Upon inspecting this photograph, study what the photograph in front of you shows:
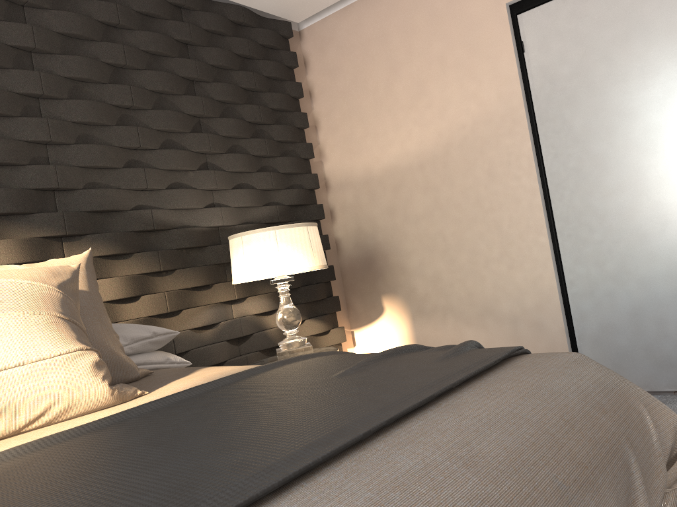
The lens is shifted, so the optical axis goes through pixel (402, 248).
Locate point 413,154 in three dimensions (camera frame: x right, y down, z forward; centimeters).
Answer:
(7, -56, 349)

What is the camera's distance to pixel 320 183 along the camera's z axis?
12.8 feet

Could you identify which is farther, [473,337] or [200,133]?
[473,337]

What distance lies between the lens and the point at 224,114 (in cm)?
324

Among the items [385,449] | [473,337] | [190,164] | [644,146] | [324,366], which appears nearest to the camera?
[385,449]

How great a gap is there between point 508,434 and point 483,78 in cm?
259

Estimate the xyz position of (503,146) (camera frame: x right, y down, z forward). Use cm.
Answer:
(55, -55, 315)

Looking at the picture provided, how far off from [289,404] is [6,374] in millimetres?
675

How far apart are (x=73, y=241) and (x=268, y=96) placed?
149 cm

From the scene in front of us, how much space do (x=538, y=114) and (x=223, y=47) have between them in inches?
71.1

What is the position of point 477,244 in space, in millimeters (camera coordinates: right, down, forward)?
(422, -18, 3293)

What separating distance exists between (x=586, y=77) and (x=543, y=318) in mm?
1258

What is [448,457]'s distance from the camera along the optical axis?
821mm

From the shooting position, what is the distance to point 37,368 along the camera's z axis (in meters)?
1.29

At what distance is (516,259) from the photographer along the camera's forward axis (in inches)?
124

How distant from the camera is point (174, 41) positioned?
303 cm

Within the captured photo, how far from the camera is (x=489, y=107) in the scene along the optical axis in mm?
3176

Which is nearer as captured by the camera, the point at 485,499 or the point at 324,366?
the point at 485,499

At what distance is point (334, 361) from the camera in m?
1.46

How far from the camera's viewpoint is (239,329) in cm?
305

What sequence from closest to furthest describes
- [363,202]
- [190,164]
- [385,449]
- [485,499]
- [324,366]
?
[485,499]
[385,449]
[324,366]
[190,164]
[363,202]

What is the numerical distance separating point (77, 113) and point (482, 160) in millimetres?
1990

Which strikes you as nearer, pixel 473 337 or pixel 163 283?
pixel 163 283
